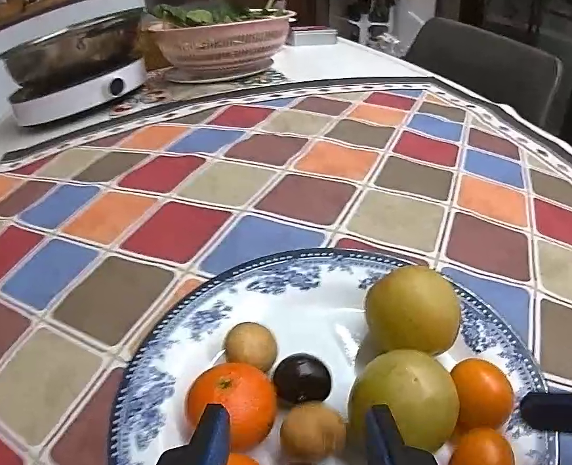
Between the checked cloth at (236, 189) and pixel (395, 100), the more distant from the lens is pixel (395, 100).
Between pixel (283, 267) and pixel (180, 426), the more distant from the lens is pixel (283, 267).
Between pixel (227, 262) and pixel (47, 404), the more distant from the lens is pixel (227, 262).
